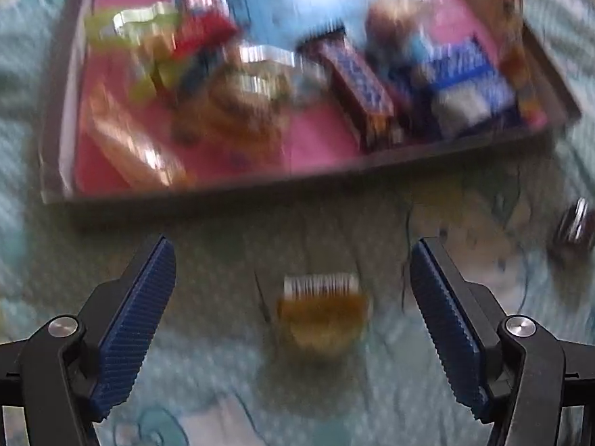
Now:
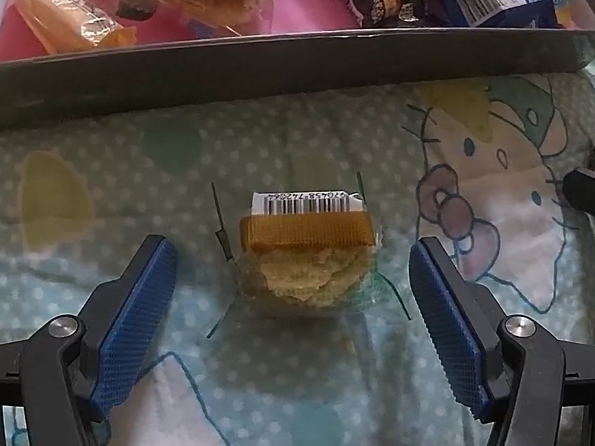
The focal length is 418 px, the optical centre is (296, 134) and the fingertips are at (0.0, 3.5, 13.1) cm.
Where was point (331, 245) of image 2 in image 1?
[338, 309]
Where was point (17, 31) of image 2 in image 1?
[96, 160]
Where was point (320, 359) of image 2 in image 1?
[333, 390]
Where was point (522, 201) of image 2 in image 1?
[489, 270]
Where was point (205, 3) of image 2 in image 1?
[241, 140]
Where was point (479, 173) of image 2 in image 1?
[452, 251]
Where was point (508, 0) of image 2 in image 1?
[475, 114]
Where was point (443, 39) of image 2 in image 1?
[420, 161]
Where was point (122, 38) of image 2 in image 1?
[186, 178]
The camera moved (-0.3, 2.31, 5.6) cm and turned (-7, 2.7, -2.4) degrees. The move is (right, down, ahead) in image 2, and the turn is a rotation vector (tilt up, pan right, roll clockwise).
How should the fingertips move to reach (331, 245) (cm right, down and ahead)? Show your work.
Match in image 1: (338, 309)
Lens distortion: too large to triangulate
Estimated depth ≈ 10.8 cm
Right of the camera = (x - centre x) · depth / focal length = (331 - 296) · 10.8 / 418 = 0.9 cm
Down from the camera = (y - centre y) · depth / focal length = (245 - 134) · 10.8 / 418 = 2.9 cm
From the fingertips = (right, down, depth) - fingertips = (0.9, 2.9, 10.8) - (0.0, 3.5, 13.1) = (0.9, -0.6, -2.3) cm
Between the fingers? maybe
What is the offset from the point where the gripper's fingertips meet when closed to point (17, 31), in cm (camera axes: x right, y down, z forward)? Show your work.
Match in image 1: (96, 160)
Lens distortion: too large to triangulate
Estimated depth ≈ 13.5 cm
Right of the camera ≈ -11.0 cm
Down from the camera ≈ -4.1 cm
From the fingertips = (right, down, depth) - fingertips = (-11.0, -4.1, 13.5) - (0.0, 3.5, 13.1) = (-11.0, -7.6, 0.4) cm
Between the fingers? no
